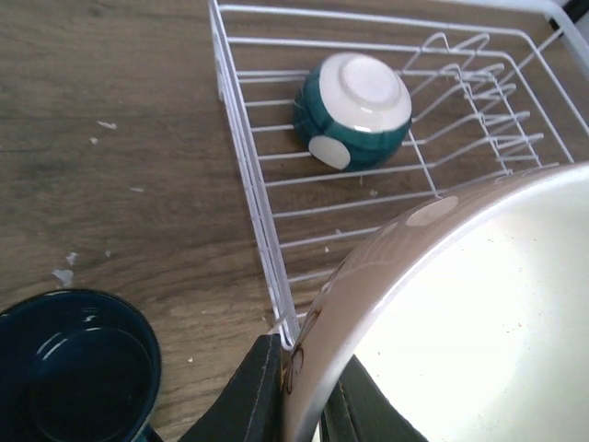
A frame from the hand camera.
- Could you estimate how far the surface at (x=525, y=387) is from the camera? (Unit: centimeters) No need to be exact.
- 12 centimeters
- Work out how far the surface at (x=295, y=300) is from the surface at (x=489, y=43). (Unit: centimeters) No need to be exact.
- 53 centimeters
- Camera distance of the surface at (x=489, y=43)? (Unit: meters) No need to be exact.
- 0.56 meters
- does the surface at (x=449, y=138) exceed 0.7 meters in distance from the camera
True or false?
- false
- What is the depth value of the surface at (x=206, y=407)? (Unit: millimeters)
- 254 millimeters
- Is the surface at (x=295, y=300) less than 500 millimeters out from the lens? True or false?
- true
